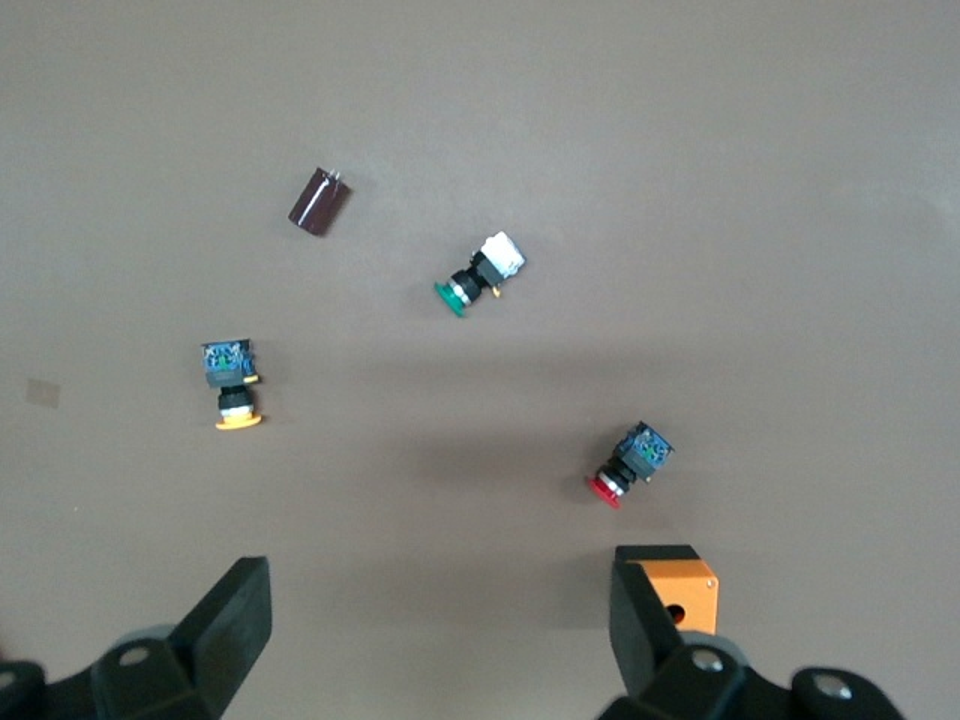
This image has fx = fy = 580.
Euclidean distance to the red cap @ (597, 486) from fingertips ... 39.2 centimeters
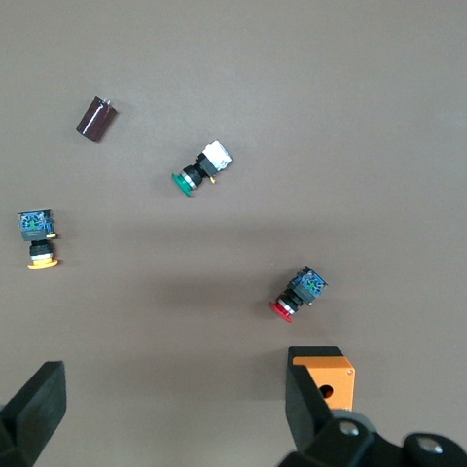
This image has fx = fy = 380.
Euclidean distance to the red cap @ (275, 306) from fingertips ... 38.9 centimeters
